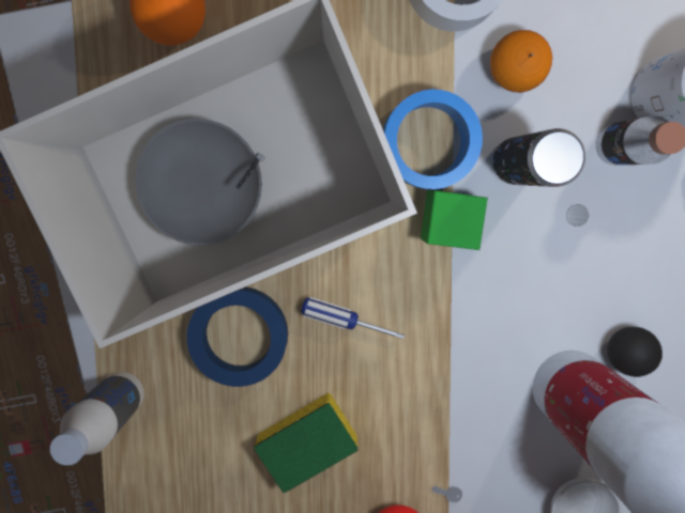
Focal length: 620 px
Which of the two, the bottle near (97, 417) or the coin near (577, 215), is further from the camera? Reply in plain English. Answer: Of the bottle near (97, 417) and the coin near (577, 215), the more remote from the camera is the coin.
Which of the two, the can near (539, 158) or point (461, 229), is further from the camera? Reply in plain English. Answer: Of the can near (539, 158) and point (461, 229), the more remote from the camera is point (461, 229).
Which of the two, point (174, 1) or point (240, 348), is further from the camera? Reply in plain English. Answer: Of point (174, 1) and point (240, 348), the more remote from the camera is point (240, 348).
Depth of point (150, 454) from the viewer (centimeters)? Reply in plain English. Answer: Relative to the camera, point (150, 454) sits at a depth of 72.9 cm.
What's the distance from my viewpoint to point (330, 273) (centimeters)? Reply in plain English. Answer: The estimated depth of point (330, 273) from the camera is 70.3 cm.
